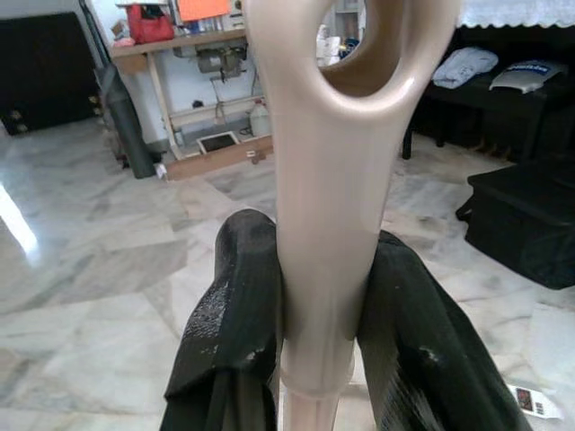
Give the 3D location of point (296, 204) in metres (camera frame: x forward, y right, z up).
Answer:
(0.066, 0.001, 0.002)

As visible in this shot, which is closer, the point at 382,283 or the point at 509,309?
the point at 382,283

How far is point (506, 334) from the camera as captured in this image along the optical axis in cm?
94.2

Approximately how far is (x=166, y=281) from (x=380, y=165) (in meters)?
1.312

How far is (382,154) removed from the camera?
0.062 metres

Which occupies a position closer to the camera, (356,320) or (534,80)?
(356,320)

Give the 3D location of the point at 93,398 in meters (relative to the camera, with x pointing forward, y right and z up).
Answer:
(0.917, -0.496, -0.471)

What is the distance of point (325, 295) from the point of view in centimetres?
7.5

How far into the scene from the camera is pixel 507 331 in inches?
37.27

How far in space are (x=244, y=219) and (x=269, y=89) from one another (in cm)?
4.0

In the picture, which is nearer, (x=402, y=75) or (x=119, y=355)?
(x=402, y=75)

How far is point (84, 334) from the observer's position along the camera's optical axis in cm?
109.8

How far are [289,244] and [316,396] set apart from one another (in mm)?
59

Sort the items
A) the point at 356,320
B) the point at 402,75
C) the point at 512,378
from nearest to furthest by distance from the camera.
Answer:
the point at 402,75
the point at 356,320
the point at 512,378

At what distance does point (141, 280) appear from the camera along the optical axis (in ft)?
4.236

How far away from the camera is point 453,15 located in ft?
0.219

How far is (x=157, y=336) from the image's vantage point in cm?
106.4

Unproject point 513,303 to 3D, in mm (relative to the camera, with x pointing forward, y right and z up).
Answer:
(1017, 628, -255)

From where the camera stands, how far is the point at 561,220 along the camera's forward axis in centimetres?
93.2

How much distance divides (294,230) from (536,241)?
1.168 m

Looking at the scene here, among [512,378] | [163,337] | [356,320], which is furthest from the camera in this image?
[163,337]

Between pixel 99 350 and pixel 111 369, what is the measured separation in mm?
90

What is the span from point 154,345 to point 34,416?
306 millimetres
